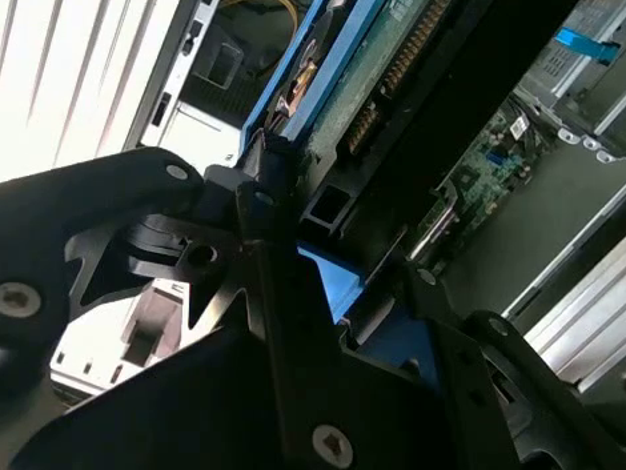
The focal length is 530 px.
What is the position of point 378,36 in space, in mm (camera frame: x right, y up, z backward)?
(16, 48, -128)

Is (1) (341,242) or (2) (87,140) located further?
(2) (87,140)

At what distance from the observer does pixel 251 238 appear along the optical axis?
0.101 m

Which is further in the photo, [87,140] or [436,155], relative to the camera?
[87,140]

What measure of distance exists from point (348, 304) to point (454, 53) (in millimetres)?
62

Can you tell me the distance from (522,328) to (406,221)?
1.217 feet

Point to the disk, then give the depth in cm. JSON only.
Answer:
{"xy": [392, 44], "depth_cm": 11.6}

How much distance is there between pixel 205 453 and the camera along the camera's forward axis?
0.208ft

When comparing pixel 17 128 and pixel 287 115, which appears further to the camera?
pixel 17 128

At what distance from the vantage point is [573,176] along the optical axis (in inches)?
18.66

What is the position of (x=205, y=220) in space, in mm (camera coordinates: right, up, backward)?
(-23, 3, -111)

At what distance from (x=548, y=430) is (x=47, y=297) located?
3.62 inches

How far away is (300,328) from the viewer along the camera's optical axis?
0.082 meters

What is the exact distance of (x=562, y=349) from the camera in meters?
0.705

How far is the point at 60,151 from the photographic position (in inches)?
21.99

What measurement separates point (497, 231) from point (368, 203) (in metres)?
0.461

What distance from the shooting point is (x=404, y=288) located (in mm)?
122

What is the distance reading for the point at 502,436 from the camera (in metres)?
0.083
